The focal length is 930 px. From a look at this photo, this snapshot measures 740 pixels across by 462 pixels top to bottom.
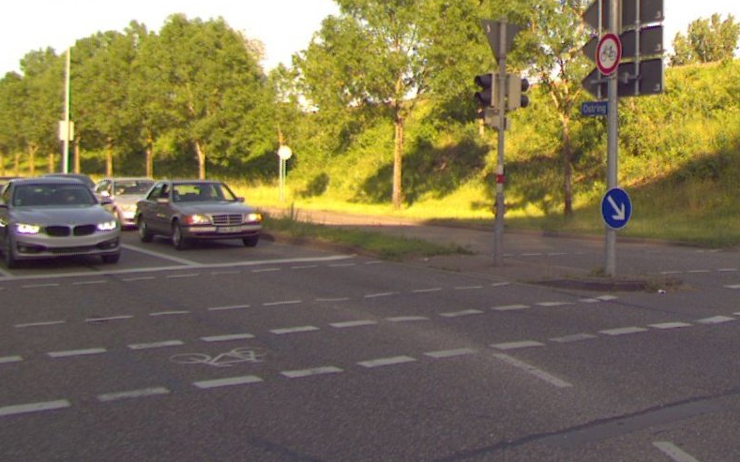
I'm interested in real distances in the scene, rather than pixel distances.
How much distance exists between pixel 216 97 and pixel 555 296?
47.0 m

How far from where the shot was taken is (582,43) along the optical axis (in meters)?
14.1

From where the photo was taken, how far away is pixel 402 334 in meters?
9.19

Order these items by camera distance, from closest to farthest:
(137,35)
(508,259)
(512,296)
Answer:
1. (512,296)
2. (508,259)
3. (137,35)

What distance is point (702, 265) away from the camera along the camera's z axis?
617 inches

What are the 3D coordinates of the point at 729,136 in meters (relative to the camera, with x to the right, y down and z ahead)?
(12.58, -3.17, 31.22)

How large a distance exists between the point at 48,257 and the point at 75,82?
52.0 m

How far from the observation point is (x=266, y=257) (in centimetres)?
1762

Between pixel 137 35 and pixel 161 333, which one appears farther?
pixel 137 35

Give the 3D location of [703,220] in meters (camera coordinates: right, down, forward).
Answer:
(9.64, -0.27, 25.94)

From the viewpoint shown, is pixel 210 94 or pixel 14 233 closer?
pixel 14 233

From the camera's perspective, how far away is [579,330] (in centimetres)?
907

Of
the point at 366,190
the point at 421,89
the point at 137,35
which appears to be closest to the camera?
the point at 421,89

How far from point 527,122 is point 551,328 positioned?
126 feet

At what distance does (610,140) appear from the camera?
3907cm

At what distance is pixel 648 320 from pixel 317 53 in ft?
93.9

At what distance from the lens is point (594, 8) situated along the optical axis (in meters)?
13.9

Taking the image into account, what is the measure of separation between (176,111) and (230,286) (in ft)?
160

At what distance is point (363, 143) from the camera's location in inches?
2500

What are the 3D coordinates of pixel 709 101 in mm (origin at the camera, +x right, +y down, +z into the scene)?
(13351, -4895, 35054)

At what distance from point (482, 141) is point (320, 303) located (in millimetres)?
38069

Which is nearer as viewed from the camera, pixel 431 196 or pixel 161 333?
pixel 161 333

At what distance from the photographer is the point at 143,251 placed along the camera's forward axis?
62.9 ft
